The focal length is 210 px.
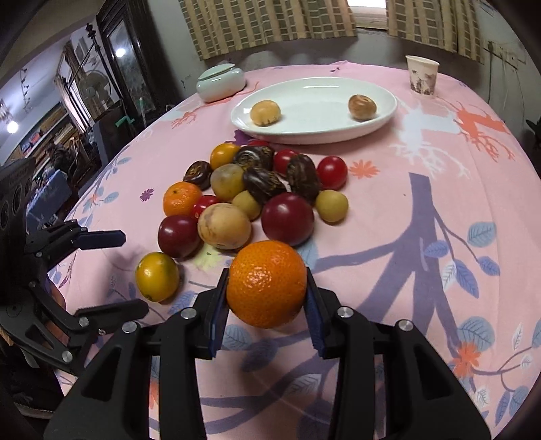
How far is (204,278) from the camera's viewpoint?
0.16 m

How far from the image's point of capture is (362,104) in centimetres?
22.3

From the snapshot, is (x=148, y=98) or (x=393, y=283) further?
(x=148, y=98)

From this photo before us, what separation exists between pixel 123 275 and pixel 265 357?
0.581ft

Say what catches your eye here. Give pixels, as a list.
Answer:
- glazed dark cabinet [132,61]

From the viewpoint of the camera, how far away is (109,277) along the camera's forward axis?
18.9 cm

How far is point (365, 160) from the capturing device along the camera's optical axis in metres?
0.20

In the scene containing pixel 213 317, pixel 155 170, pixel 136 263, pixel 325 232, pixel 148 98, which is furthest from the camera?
pixel 148 98

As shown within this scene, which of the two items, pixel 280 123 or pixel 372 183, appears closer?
pixel 372 183

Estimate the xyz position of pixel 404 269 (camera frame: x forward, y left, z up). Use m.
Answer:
(0.125, -0.099, -0.035)

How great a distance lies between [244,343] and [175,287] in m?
0.07

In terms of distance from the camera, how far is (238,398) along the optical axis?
0.10 metres

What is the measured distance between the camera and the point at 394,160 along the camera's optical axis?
7.56 inches

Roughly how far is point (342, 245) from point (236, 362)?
0.378 feet

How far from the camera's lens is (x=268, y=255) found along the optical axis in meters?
0.10

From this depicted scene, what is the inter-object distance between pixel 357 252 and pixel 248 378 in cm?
11.8

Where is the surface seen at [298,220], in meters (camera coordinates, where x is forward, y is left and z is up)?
(0.144, -0.021, 0.001)

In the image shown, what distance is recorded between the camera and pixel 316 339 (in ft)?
0.25
